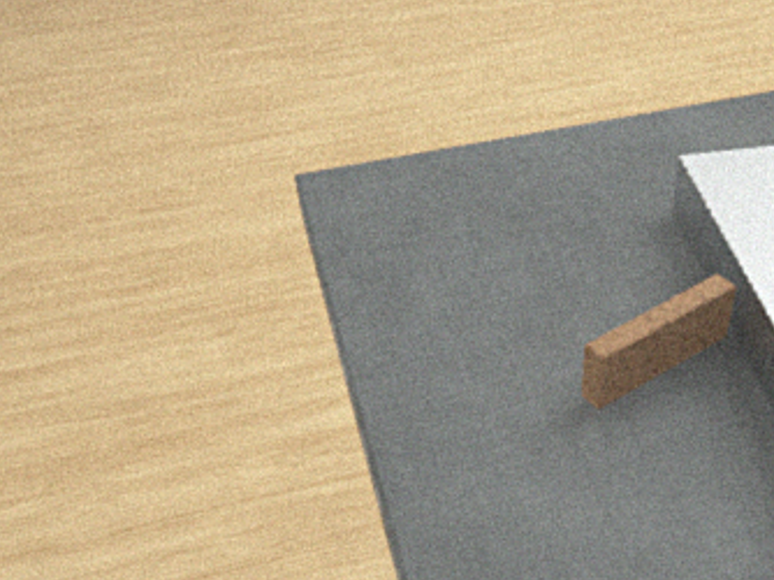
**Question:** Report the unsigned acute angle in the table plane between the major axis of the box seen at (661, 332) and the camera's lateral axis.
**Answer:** about 32°

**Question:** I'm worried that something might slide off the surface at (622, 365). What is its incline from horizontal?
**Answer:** about 90°

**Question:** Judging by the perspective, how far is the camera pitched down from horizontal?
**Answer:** about 38°

